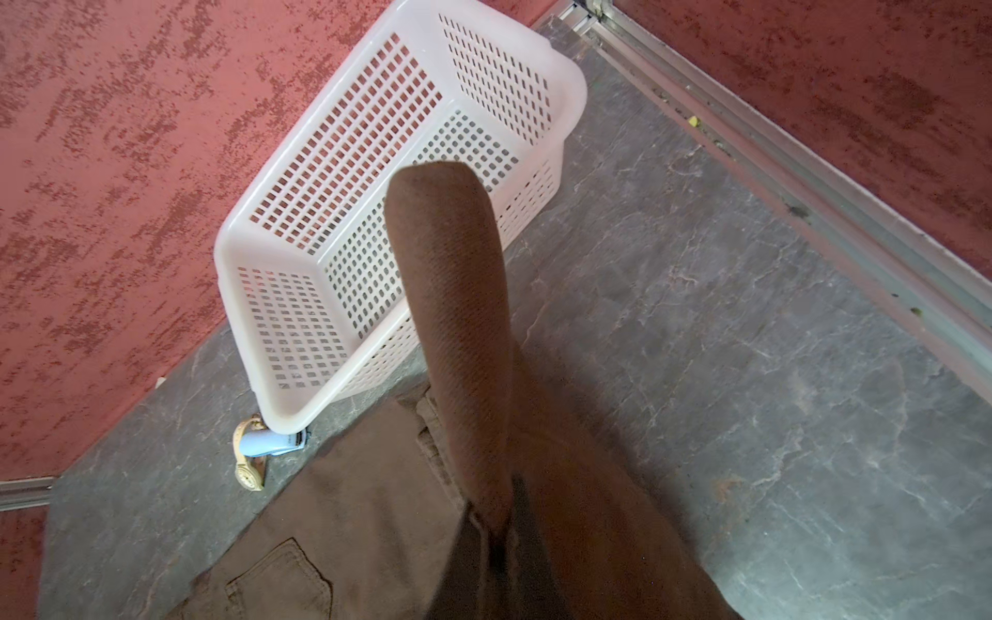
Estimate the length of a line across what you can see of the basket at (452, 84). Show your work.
Real size ~ 35.3 cm
Edge pixels: (246, 370), (529, 30)
Size in pixels = sqrt((529 - 246)**2 + (370 - 30)**2) = 442 px
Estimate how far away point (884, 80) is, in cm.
22.2
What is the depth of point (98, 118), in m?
0.314
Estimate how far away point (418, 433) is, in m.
0.340
